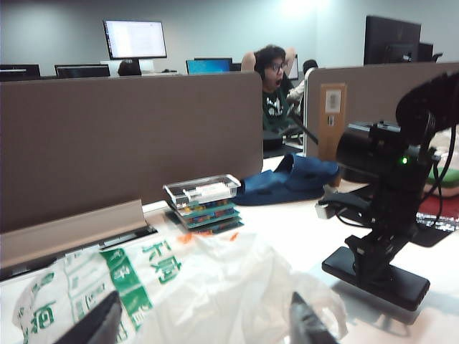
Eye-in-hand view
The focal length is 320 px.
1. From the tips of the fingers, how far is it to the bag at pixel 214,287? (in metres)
0.198m
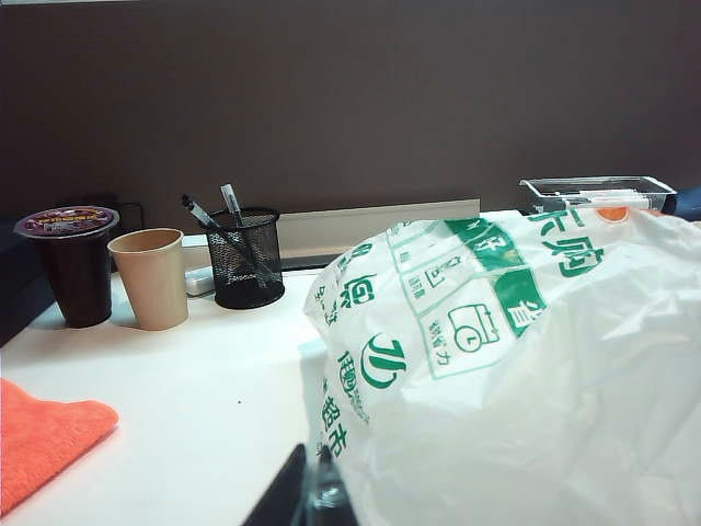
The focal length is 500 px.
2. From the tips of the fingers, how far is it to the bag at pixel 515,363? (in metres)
0.127m
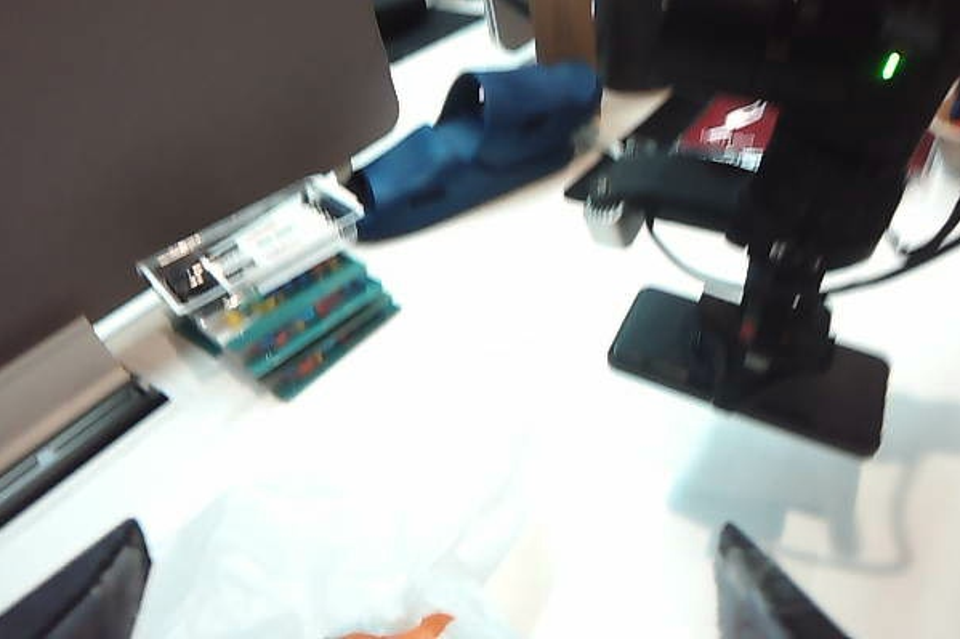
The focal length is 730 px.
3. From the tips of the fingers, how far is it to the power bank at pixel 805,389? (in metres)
0.322m
